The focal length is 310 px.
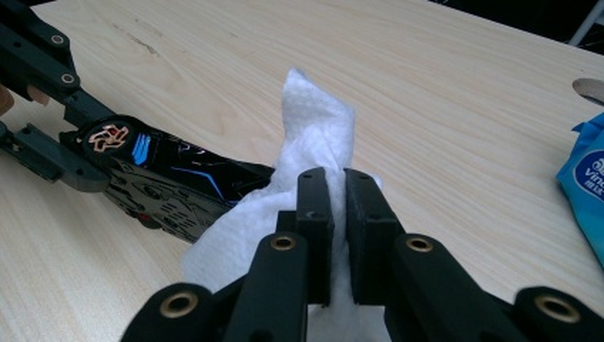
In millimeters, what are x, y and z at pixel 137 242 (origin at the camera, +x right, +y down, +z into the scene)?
(-93, 41, 175)

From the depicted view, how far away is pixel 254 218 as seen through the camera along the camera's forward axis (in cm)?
9.8

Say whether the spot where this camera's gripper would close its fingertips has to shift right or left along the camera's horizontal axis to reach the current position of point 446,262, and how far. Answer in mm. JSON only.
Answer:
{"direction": "right", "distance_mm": 20}

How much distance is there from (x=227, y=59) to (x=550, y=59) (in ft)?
1.110

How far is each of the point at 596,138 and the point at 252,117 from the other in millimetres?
223

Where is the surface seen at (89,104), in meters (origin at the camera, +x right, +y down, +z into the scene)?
(-0.107, -0.033, 0.155)

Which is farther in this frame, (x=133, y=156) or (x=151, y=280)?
(x=151, y=280)

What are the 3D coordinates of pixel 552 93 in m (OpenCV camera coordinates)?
(0.231, -0.072, 0.284)

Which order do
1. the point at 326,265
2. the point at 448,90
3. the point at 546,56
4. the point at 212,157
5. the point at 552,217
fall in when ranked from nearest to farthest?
the point at 326,265
the point at 212,157
the point at 552,217
the point at 448,90
the point at 546,56

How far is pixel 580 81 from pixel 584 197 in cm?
18.7

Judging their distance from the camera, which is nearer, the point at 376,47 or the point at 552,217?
the point at 552,217

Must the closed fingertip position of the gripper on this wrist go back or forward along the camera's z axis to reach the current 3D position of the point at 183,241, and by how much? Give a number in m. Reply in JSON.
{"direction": "forward", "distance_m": 0.064}

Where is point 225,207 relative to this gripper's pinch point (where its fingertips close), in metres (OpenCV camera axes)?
(-0.037, 0.007, 0.002)

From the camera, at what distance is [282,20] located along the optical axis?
14.65 inches

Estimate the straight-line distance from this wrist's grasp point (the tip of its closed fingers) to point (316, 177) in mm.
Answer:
18

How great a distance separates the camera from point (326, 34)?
34.8cm

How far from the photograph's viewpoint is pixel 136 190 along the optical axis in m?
0.149

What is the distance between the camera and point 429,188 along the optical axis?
206 millimetres

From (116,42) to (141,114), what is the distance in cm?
13.9

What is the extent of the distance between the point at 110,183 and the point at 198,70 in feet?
0.574

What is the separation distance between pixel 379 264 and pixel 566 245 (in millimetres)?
174

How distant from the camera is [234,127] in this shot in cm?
24.1

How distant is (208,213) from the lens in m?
0.128

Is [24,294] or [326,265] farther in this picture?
[24,294]

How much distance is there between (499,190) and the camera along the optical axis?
0.206 meters

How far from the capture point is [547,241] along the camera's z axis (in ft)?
0.596

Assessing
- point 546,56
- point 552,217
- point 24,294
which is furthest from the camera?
point 546,56
